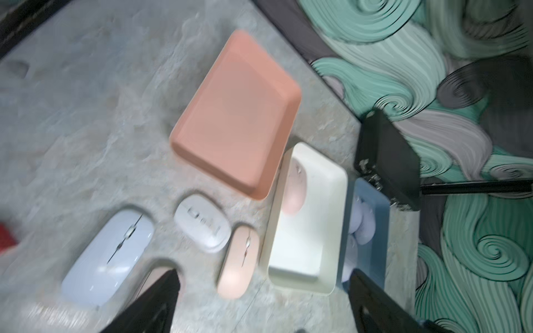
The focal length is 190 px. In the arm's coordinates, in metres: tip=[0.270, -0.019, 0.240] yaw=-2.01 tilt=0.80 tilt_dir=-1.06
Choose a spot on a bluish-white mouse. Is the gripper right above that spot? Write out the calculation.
Bluish-white mouse: pixel (98, 272)
Where the gripper would land: (188, 225)
Offset right in the image ≈ -0.099 m
Offset up in the image ≈ -0.043 m
Image right, in the arm's axes = (cos(yaw), sin(yaw)) = (cos(-2.01), sin(-2.01)) = (-0.425, -0.905)
Image up, in the arm's axes = (-sin(yaw), cos(yaw)) = (0.905, -0.425)
Move = offset right · image right + offset up · image up = -0.099 · (-0.425, -0.905) + (-0.043) · (0.905, -0.425) = (0.003, 0.108) m
Target = tip + move = (0.270, -0.019) + (0.003, 0.108) = (0.273, 0.089) m
Length of the move = √(0.003² + 0.108²) = 0.108 m
Lined up (within 0.02 m)? 0.108 ≥ 0.02, so no
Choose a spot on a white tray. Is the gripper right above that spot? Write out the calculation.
White tray: pixel (298, 261)
Where the gripper would land: (188, 225)
Offset right in the image ≈ 0.239 m
Offset up in the image ≈ -0.090 m
Image right, in the arm's axes = (cos(yaw), sin(yaw)) = (cos(-2.01), sin(-2.01)) = (-0.425, -0.905)
Image up, in the arm's axes = (-sin(yaw), cos(yaw)) = (0.905, -0.425)
Move = offset right · image right + offset up · image up = 0.239 · (-0.425, -0.905) + (-0.090) · (0.905, -0.425) = (-0.183, -0.178) m
Target = tip + move = (0.270, -0.019) + (-0.183, -0.178) = (0.087, -0.197) m
Length of the move = √((-0.183)² + (-0.178)²) = 0.255 m
Lined up (within 0.02 m)? 0.255 ≥ 0.02, so no
